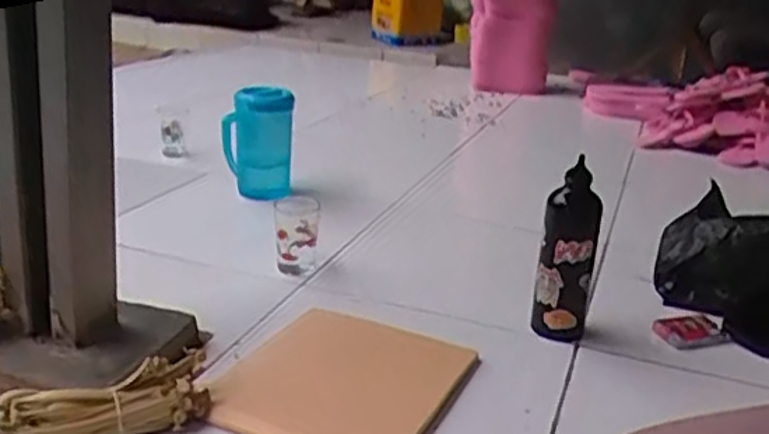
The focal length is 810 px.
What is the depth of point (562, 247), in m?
1.03
